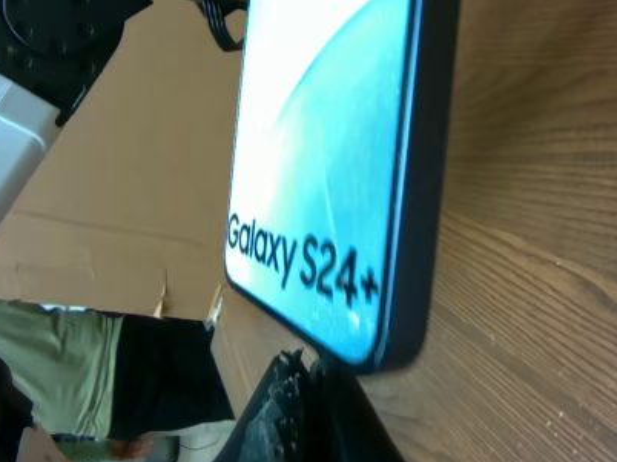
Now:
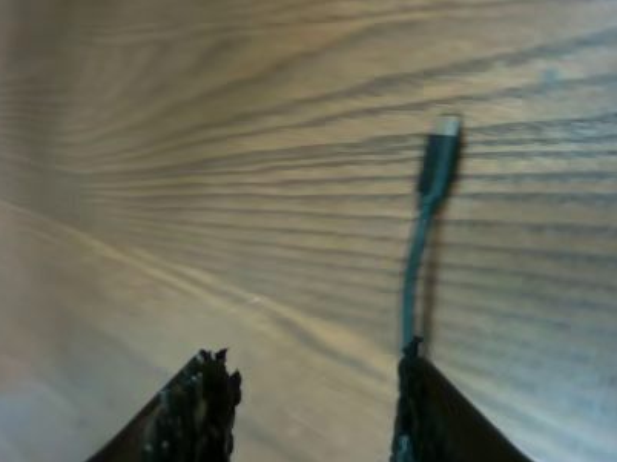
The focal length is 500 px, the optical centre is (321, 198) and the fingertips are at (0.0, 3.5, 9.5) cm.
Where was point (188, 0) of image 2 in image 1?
[576, 39]
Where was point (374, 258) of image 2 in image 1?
out of view
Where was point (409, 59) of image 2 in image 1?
out of view
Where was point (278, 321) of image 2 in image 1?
[579, 281]
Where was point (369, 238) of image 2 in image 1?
out of view
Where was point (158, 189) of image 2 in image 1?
[495, 171]
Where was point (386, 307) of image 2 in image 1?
out of view
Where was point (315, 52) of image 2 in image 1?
out of view
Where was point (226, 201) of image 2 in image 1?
[558, 186]
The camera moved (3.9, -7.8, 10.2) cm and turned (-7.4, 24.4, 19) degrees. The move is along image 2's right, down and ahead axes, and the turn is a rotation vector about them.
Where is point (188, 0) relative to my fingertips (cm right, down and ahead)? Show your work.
Match in image 1: (576, 39)
Lens distortion: small
Corrected for the turn = (576, 39) rotated by (7.4, -24.4, -19) degrees = (283, -56)
Parallax in x = 283 - 188 = 95 px
Pixels from centre = 283 - 321 = -38 px
Depth = (focal length × move right - pixels from centre × move ahead) / parallax = (500 × 3.9 - (-38) × 10.2) / 95 = (1950 - (-387.6)) / 95 = 2337.6 / 95 = 24.6 cm
Right of the camera = (x - centre x) × depth / focal length = (188 - 321) × 24.6 / 500 = -6.5 cm
Down from the camera = (y - centre y) × depth / focal length = (0 - 198) × 24.6 / 500 = -9.7 cm
From the fingertips = (right, down, depth) - fingertips = (-6.5, -9.7, 24.6) - (0.0, 3.5, 9.5) = (-6.5, -13.2, 15.1) cm
Is that point where the fingertips would close? no
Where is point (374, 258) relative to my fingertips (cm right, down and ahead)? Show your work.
Match in image 1: out of view, so can't triangulate
Depth ≈ 19.2 cm
Right of the camera = (x - centre x) × depth / focal length = (374 - 321) × 19.2 / 500 = 2.0 cm
Down from the camera = (y - centre y) × depth / focal length = (258 - 198) × 19.2 / 500 = 2.3 cm
From the fingertips = (right, down, depth) - fingertips = (2.0, 2.3, 19.2) - (0.0, 3.5, 9.5) = (2.0, -1.2, 9.7) cm
Is that point where the fingertips would close? no
